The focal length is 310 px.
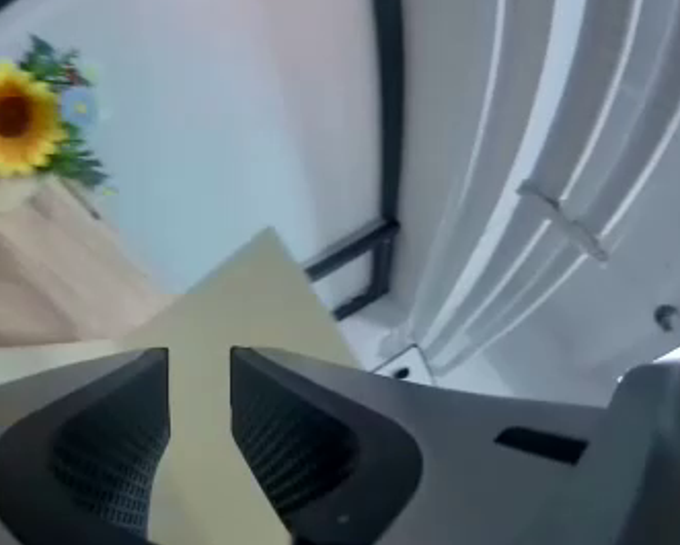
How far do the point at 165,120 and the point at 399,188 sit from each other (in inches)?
46.94

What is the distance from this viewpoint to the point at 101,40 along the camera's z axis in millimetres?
421

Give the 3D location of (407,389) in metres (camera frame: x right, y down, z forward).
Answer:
(0.018, 0.030, 0.086)

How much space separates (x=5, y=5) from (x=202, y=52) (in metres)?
0.49

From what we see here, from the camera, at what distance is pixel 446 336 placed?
2.62m

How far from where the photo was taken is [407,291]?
2244 millimetres

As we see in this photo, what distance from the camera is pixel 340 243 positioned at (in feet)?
5.86

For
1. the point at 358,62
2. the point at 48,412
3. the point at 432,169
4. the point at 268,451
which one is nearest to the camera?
the point at 48,412

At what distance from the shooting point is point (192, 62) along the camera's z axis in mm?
608

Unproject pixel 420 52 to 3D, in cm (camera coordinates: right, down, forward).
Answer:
(32.2, -69.6, 91.9)

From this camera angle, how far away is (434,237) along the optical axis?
1.59m

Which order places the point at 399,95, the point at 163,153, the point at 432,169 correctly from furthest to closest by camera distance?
the point at 432,169, the point at 399,95, the point at 163,153

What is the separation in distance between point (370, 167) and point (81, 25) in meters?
1.26

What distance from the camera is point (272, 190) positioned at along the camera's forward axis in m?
1.15

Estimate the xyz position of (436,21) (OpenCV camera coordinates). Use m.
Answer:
(0.352, -0.702, 0.781)

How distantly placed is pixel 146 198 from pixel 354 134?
0.84 m

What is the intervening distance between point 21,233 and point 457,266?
2030 mm

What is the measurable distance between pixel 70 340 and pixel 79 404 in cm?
30.1

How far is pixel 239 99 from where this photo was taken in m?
0.78

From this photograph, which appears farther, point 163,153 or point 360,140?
point 360,140

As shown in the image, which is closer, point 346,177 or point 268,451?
point 268,451

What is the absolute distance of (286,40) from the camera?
727mm

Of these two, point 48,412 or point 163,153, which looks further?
point 163,153
